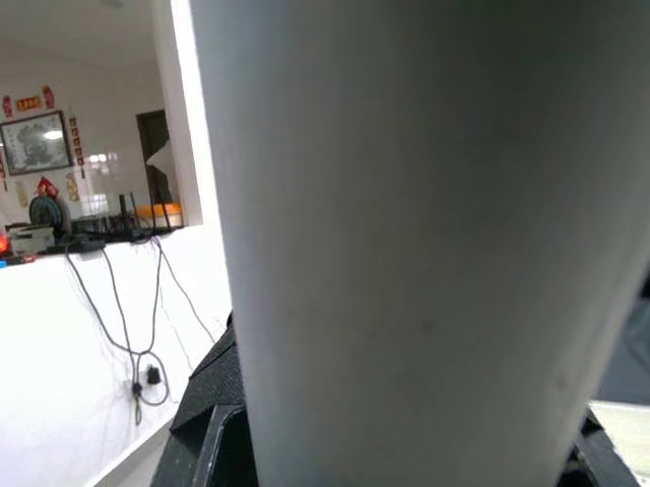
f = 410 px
Q: What is the depth value of the spot at 336,138? Roughly is fine.
A: 2 in.
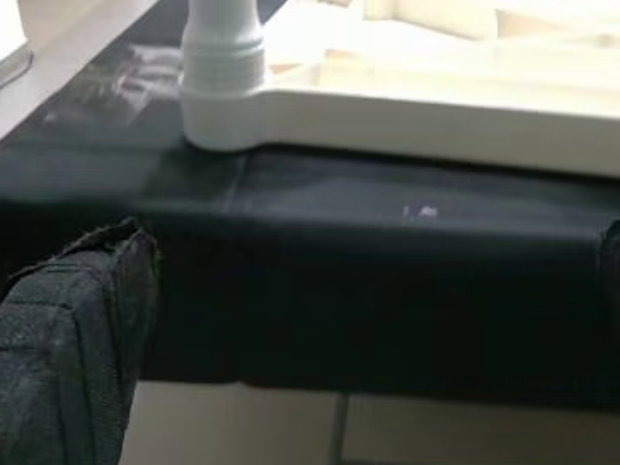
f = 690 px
Q: What is the depth value of the spot at 103,399? Roughly is fine.
A: 3 in.
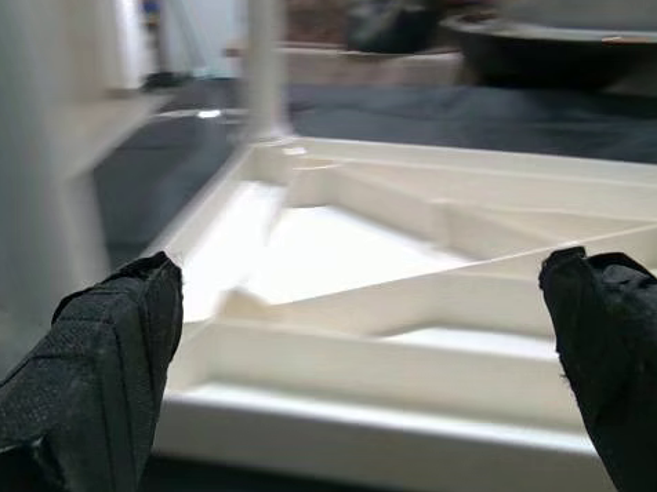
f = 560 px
Q: What is the depth value of the spot at 327,370? Roughly is fine.
A: 9 in.
